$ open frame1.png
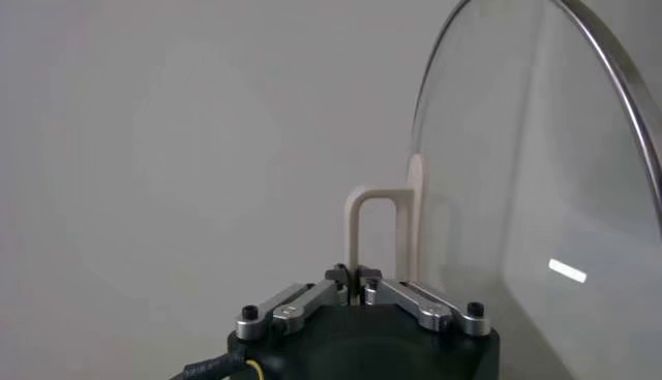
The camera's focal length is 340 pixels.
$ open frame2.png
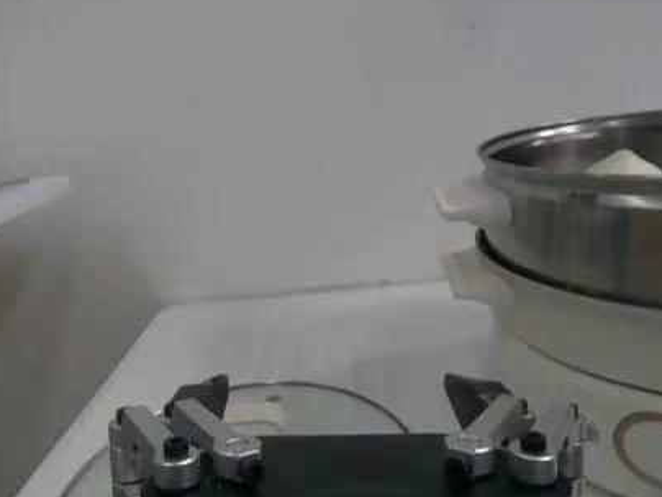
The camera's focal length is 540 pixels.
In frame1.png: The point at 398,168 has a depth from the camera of 551 mm.
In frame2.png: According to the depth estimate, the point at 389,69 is 670 mm from the camera.
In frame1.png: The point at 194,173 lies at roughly 587 mm from the camera.
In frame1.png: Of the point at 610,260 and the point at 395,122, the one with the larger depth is the point at 395,122.
